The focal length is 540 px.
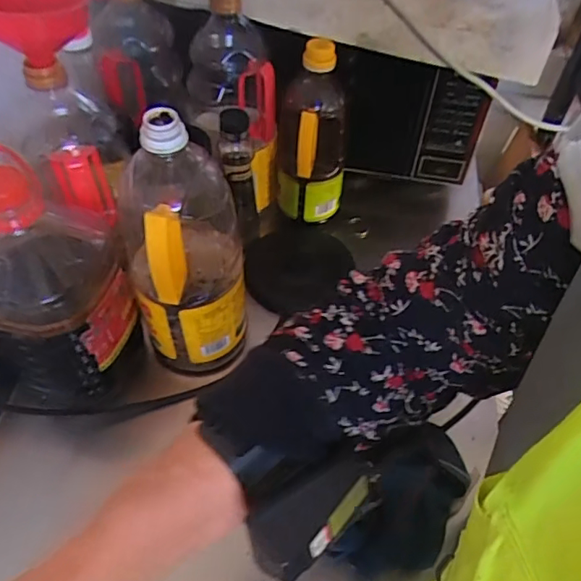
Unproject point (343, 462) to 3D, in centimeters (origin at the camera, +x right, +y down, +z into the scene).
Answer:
(2.9, 9.3, 28.5)

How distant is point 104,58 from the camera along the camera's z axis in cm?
65.3

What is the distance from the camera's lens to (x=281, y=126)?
677 mm

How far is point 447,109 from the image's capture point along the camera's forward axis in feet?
2.388

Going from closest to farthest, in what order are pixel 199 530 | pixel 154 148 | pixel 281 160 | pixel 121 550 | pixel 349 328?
1. pixel 121 550
2. pixel 199 530
3. pixel 349 328
4. pixel 154 148
5. pixel 281 160

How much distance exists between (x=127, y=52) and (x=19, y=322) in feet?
1.164

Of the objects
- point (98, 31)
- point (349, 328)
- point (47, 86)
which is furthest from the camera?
point (98, 31)

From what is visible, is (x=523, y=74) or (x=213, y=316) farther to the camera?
(x=523, y=74)

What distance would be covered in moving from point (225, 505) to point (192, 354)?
1.088 feet

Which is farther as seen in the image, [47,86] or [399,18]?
[399,18]

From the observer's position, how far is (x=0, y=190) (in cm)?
42.3

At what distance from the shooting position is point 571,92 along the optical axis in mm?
1023

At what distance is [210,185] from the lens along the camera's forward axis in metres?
0.480

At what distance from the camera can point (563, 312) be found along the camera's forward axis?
222 millimetres

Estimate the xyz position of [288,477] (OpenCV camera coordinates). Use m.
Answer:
(-0.001, 0.095, 0.269)

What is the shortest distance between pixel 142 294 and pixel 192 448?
0.297 metres

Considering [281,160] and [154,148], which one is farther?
[281,160]

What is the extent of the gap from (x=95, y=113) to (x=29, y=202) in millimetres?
128

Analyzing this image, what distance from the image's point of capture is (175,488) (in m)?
0.251

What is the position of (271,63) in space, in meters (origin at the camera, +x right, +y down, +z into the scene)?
(-0.022, -0.277, 0.667)

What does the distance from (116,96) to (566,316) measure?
2.027 ft

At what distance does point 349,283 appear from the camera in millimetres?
318

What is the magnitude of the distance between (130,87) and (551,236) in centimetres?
58.9
